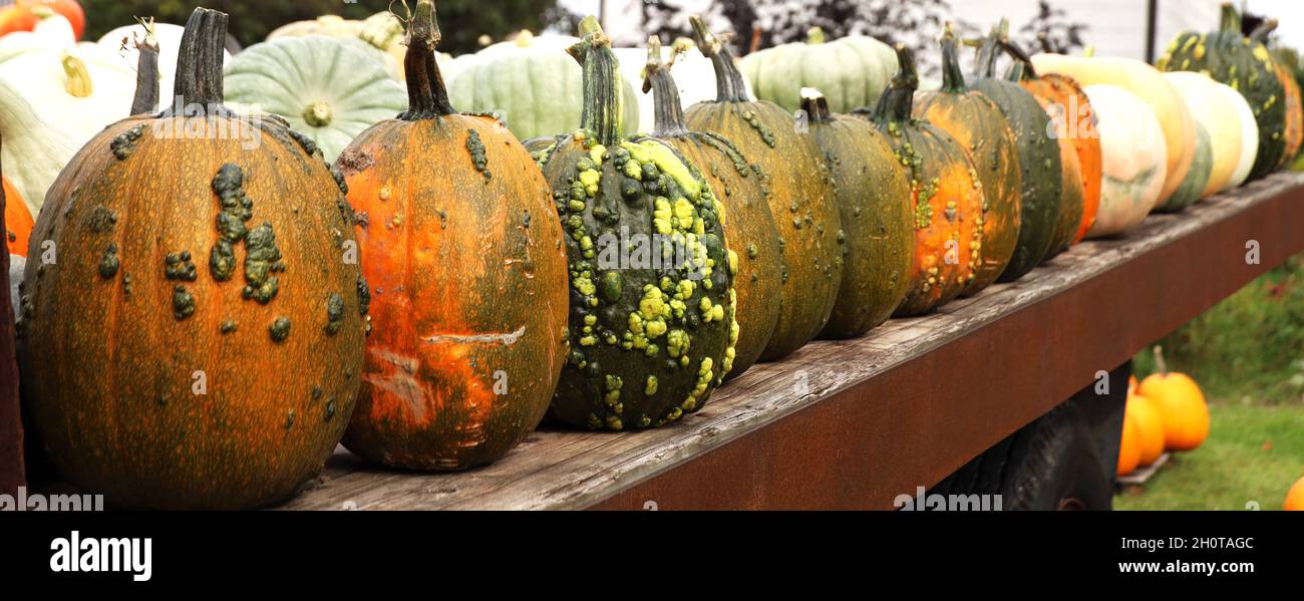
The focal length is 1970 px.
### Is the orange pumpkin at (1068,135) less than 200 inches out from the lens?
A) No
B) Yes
B

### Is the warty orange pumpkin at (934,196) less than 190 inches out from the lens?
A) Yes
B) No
A

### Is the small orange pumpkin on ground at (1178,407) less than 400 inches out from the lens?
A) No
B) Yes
B

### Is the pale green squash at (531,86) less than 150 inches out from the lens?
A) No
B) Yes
B

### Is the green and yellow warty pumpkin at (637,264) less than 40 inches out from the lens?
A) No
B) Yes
A

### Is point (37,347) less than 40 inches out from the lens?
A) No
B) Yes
A

